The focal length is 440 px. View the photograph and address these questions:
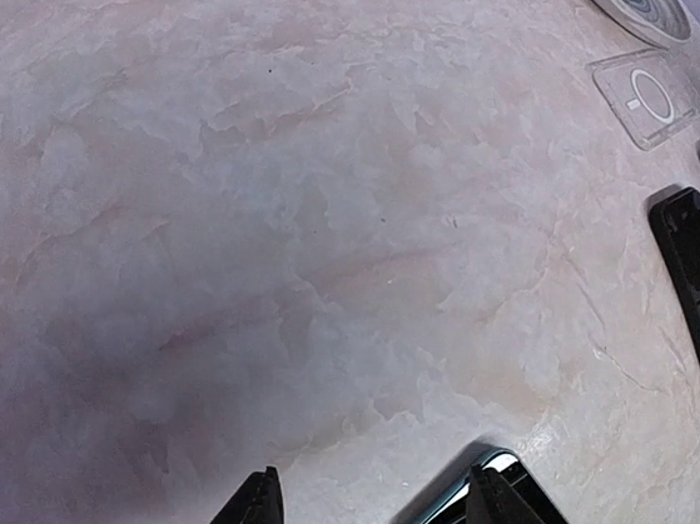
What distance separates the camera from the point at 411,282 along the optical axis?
198 mm

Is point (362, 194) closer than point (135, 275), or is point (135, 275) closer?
point (135, 275)

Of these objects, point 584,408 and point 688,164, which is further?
point 688,164

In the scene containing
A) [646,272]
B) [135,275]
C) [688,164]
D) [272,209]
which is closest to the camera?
[135,275]

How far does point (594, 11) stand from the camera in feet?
1.035

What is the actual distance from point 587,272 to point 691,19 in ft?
1.637

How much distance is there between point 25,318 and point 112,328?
0.139 ft

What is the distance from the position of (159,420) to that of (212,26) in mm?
199

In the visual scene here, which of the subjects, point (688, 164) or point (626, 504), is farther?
point (688, 164)

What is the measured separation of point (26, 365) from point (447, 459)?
18.7cm

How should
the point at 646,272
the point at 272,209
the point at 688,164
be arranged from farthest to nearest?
the point at 688,164 > the point at 646,272 > the point at 272,209

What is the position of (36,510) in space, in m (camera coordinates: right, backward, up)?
(-0.132, -0.131, -0.102)

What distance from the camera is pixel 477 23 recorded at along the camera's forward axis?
0.858ft

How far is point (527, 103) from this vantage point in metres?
0.251

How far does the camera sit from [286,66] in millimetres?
215

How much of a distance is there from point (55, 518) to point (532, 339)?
0.236m

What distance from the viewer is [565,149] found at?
0.248 m

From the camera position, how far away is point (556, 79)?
0.267 metres

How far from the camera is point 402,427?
0.589ft

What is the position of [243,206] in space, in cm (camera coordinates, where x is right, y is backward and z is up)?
(-4.7, -18.9, 2.4)

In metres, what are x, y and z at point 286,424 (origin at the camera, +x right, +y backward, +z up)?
(-0.026, -0.169, -0.065)

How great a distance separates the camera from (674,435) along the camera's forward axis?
21.5 centimetres

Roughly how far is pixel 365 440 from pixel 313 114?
154mm
